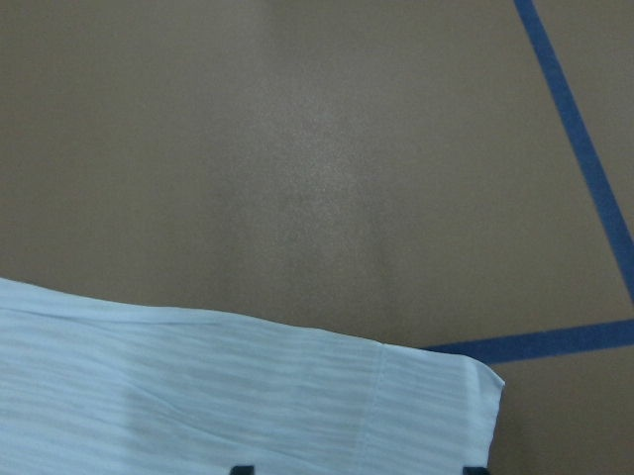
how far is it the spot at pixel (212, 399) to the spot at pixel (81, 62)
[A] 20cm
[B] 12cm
A
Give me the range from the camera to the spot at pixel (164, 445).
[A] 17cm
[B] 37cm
A
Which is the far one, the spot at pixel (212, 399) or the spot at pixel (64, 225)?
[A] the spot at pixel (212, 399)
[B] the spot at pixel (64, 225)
B
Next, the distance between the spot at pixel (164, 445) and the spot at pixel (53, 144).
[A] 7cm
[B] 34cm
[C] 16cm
C
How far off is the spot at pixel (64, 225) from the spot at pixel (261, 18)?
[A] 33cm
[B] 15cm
B
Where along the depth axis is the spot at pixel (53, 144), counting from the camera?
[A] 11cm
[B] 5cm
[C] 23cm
C
